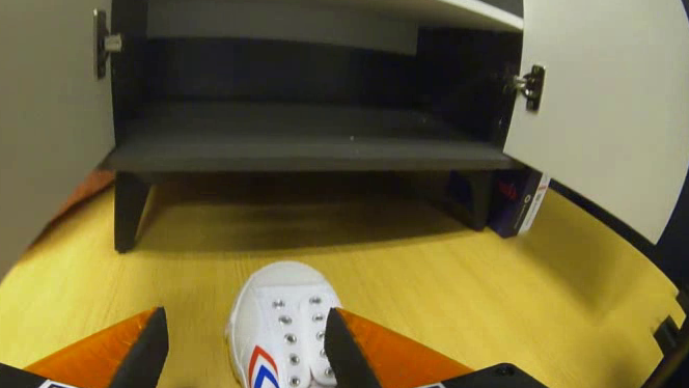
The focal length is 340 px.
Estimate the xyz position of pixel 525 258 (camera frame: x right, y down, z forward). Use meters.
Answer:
(0.255, 0.101, 0.398)

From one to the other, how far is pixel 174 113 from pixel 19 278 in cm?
27.7

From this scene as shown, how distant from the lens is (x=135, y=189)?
0.817 ft

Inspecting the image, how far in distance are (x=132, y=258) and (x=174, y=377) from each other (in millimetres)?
152

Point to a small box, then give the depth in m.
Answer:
(520,202), 0.410 m

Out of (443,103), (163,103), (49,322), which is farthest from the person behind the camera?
(443,103)

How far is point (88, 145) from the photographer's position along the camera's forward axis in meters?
0.166

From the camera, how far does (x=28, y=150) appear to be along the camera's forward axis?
0.316ft

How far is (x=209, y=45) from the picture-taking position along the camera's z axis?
40.4 centimetres

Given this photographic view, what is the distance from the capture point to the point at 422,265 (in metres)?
0.360

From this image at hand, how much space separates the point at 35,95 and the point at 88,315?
0.209m

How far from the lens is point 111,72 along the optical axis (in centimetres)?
21.3

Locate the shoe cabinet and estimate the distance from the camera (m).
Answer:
(302, 138), 0.311 m

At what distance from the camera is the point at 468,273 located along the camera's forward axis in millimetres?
358

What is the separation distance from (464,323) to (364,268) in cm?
12.5

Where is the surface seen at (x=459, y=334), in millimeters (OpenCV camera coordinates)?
(116, 146, 273)

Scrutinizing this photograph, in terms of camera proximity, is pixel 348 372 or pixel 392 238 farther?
pixel 392 238

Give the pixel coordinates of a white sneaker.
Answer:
[283,379]

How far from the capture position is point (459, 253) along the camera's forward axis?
38.9 centimetres

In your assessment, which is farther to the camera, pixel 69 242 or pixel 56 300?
pixel 69 242
